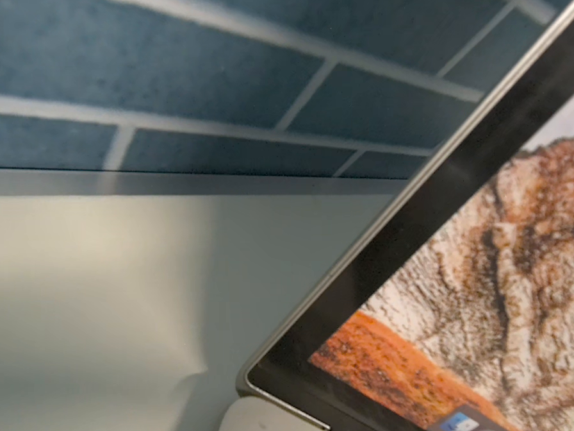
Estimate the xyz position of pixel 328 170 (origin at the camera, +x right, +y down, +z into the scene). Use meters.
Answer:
(0.021, -0.020, 0.235)

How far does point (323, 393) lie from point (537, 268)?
0.064 meters

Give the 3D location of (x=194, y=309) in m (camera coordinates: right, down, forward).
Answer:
(-0.030, 0.029, 0.136)

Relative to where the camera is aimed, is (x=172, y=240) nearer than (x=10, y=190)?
No

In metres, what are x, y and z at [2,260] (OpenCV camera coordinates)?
(-0.077, 0.012, 0.113)

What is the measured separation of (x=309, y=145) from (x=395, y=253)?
0.379 feet

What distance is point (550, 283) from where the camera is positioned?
10.4 centimetres

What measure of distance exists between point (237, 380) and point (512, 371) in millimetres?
78

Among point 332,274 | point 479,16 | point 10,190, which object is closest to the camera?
point 332,274

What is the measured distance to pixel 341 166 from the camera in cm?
24.0

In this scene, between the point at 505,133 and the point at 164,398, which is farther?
the point at 164,398

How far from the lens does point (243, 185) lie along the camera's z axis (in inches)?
7.48

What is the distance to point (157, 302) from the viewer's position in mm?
131

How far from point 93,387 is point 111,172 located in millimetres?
75

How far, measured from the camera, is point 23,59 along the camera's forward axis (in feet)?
0.392

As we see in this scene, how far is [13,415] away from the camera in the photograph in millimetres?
92

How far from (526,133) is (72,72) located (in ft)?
0.388

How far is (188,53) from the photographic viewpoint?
14.3 cm

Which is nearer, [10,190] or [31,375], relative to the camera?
[31,375]

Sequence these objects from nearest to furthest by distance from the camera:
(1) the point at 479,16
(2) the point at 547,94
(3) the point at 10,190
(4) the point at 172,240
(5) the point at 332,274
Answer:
(2) the point at 547,94 < (5) the point at 332,274 < (3) the point at 10,190 < (4) the point at 172,240 < (1) the point at 479,16

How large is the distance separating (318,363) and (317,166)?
0.127 m

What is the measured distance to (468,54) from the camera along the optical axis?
0.690 feet

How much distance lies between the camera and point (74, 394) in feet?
0.332
